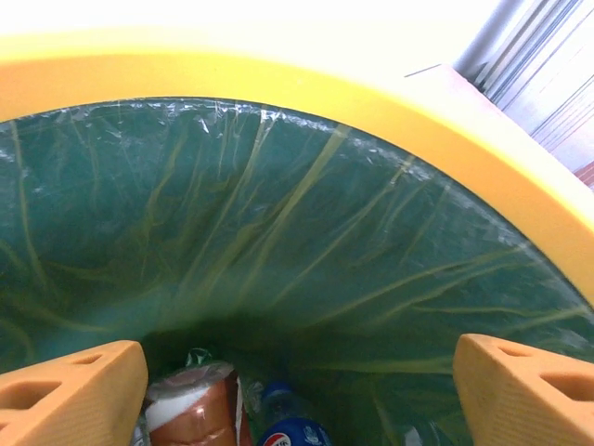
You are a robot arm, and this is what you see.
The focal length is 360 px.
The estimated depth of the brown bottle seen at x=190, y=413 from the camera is 20.5 centimetres.
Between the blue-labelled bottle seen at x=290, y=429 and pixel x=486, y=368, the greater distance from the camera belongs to the blue-labelled bottle seen at x=290, y=429.
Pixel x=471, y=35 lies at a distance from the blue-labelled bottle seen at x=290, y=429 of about 74.3 centimetres.
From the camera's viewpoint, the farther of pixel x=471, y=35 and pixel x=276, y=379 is pixel x=471, y=35.
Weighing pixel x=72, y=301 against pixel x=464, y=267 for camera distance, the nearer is pixel x=464, y=267.
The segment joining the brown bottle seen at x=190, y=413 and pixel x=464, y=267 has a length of 16.9 centimetres.
